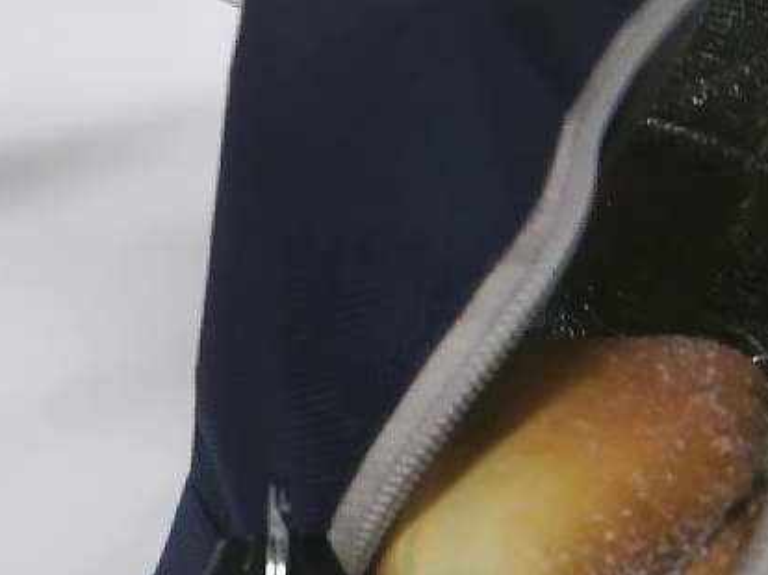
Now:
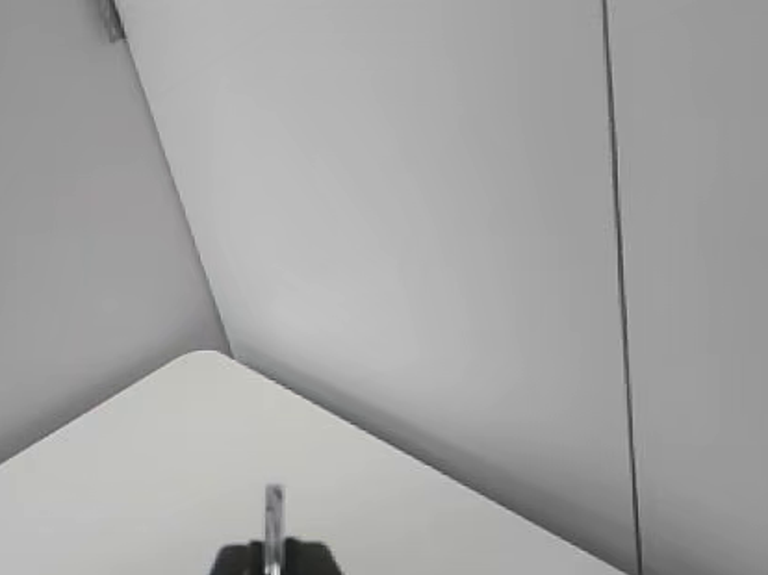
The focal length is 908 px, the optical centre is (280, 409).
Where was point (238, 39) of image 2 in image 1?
out of view
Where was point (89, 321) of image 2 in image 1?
out of view
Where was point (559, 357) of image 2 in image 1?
out of view
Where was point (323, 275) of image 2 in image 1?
out of view
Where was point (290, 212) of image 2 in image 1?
out of view
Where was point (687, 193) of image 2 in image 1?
out of view
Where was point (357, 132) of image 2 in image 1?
out of view
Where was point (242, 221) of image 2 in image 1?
out of view
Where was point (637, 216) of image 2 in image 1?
out of view
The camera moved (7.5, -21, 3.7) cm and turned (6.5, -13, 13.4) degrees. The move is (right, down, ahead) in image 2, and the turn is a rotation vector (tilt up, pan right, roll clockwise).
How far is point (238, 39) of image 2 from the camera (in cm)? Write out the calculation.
Same point in image 1: out of view, so can't triangulate
Depth by eye ≈ 56.9 cm
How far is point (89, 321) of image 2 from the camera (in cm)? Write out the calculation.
Same point in image 1: out of view, so can't triangulate
Depth by eye ≈ 75.7 cm
